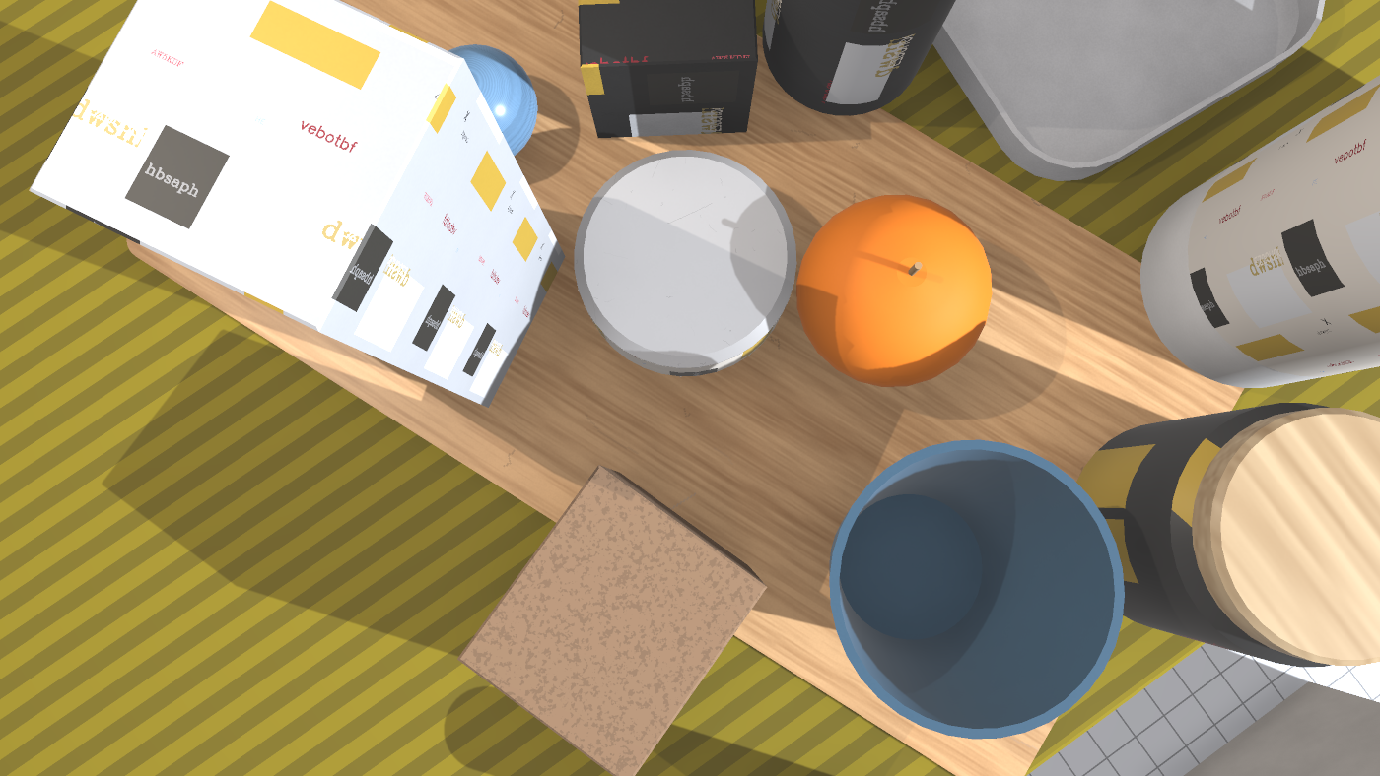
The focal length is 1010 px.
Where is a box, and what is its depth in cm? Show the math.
Pixel: (316, 178)
Edge pixels: (259, 301), (393, 26)
Apparent span = sqrt((393 - 259)**2 + (301 - 26)**2) = 306 px
Real span ~ 6.9 cm
Depth = focal length * real span / apparent span = 1010 * 6.9 / 306 = 22.8 cm
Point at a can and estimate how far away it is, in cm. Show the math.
Pixel: (685, 262)
Edge pixels: (634, 361), (734, 161)
Apparent span = sqrt((734 - 634)**2 + (361 - 161)**2) = 224 px
Real span ~ 8.5 cm
Depth = focal length * real span / apparent span = 1010 * 8.5 / 224 = 38.3 cm
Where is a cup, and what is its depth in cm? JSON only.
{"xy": [976, 589], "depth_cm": 39.9}
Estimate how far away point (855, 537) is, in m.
0.40
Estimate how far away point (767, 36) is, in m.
0.40
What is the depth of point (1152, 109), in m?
0.42
